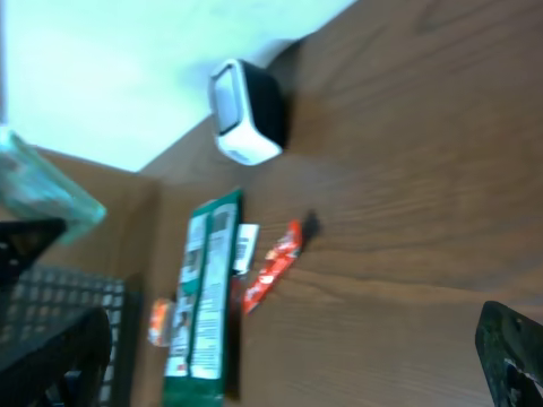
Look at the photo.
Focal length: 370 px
Given the gripper's current pointing direction, how far ahead of the fingertips is the bag at [36, 185]? Round it.
Answer:
Roughly 29 centimeters
In this wrist-cam shot, is the bag at [36, 185] right of the fingers?
Answer:
No
What's the distance from the claw tips to the scanner at [248, 111]? Round it.
Answer:
Roughly 40 centimeters
